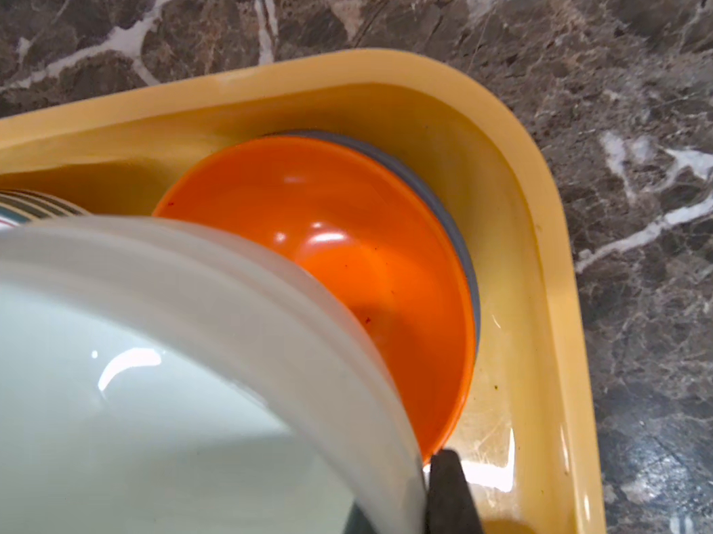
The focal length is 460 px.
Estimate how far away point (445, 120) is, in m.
0.12
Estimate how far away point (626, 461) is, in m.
0.19
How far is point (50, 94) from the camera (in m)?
0.22
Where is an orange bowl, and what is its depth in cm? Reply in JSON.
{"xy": [348, 265], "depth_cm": 17.2}
